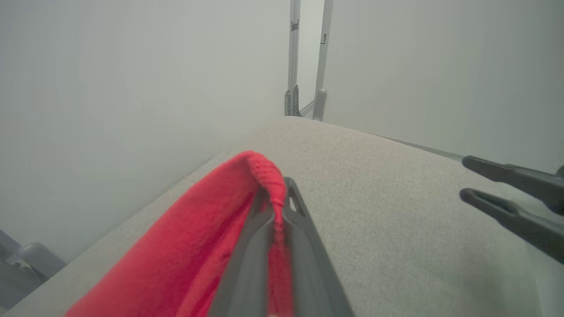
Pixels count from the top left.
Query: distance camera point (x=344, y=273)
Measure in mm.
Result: Estimated at 238 mm.
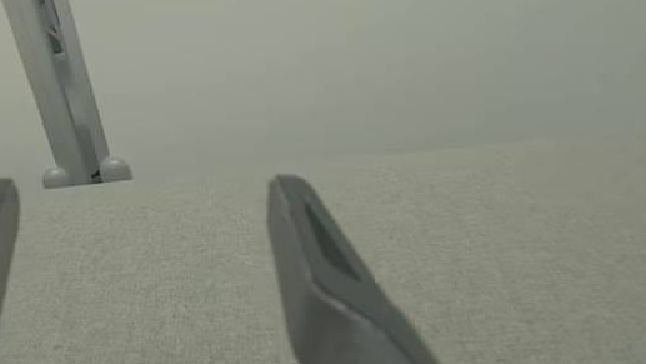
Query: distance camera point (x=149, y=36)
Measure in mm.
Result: Estimated at 648 mm.
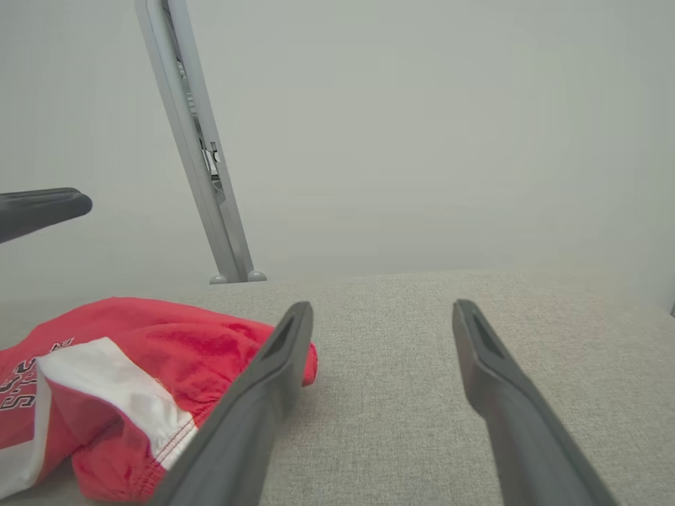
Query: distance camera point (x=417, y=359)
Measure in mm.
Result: Estimated at 268 mm.
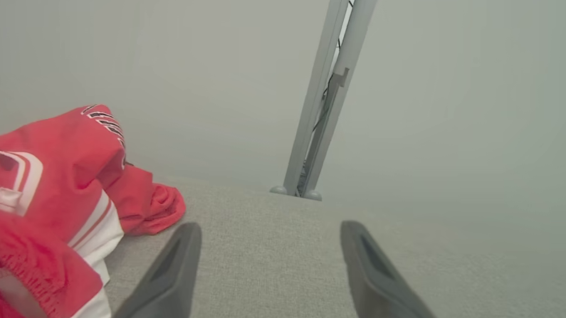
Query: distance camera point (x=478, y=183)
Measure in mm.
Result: Estimated at 746 mm.
